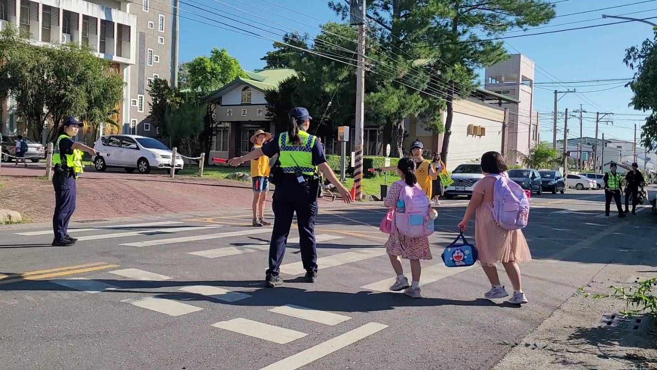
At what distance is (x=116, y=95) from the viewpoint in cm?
3547

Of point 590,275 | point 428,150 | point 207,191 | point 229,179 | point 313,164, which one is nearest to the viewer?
point 313,164

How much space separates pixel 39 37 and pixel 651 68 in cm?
3404

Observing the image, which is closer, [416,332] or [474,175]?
[416,332]

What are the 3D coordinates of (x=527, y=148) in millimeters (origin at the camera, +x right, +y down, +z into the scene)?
(21595, -4001, 64438)

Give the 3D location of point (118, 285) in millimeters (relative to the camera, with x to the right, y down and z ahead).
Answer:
(-2158, 1035, 6086)

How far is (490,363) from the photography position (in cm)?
436

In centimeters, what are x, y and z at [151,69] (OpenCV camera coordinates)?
(-1684, -1104, 5650)

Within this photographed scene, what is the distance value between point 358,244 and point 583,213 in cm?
1282

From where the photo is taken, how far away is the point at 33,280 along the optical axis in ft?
20.1

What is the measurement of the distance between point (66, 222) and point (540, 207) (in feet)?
59.1

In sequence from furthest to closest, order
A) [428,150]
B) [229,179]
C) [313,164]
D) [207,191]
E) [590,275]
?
[428,150] → [229,179] → [207,191] → [590,275] → [313,164]

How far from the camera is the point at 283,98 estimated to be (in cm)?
3866

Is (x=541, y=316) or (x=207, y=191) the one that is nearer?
(x=541, y=316)

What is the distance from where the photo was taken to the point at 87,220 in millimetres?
12125

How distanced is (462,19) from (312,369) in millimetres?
34647

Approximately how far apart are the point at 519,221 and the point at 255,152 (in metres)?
2.86

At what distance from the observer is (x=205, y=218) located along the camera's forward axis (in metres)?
13.4

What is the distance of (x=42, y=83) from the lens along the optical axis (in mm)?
32000

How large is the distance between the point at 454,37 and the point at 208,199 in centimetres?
2237

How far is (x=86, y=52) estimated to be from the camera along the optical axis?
33781mm

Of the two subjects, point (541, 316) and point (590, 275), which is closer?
point (541, 316)

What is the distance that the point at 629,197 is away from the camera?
1994cm
